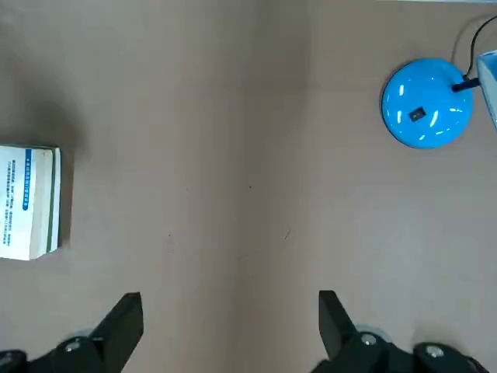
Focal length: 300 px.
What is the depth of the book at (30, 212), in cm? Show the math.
Physical size ≈ 16.8 cm
Opposite edges: (30, 147), (30, 259)
Size in the image = 259 − 147 = 112 px
Distance from the camera = focal length × physical size / size in the image = 300 × 16.8 / 112 = 45.0 cm
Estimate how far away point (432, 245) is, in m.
0.493
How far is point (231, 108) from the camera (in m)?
0.480
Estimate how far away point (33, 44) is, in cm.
47.6
